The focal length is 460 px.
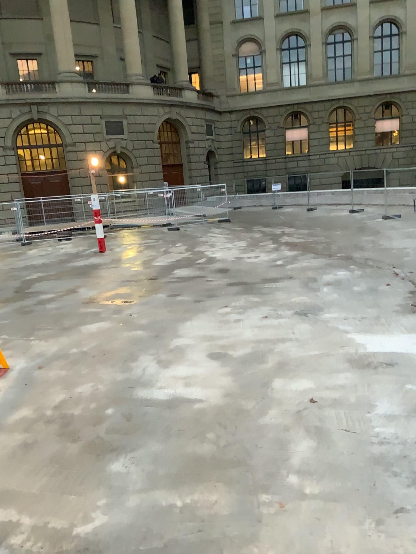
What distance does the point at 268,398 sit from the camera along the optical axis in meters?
4.35

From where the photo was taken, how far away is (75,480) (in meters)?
3.47

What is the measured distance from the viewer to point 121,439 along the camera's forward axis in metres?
3.94

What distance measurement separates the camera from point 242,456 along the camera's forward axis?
3.58 m

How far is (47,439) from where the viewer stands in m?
4.03

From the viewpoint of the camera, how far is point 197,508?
3.09 meters

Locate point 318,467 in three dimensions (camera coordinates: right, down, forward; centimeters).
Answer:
(81, 144, 336)

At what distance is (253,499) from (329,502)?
1.64 feet

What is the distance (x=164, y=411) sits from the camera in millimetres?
4305

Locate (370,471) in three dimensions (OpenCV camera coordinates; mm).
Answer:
(1161, 1428, 3266)

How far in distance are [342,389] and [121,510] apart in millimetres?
2303

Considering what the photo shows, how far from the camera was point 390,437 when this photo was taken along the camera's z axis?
3.62 m

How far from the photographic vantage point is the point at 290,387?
4504 millimetres

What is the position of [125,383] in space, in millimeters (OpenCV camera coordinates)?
(-868, 1198, 4906)
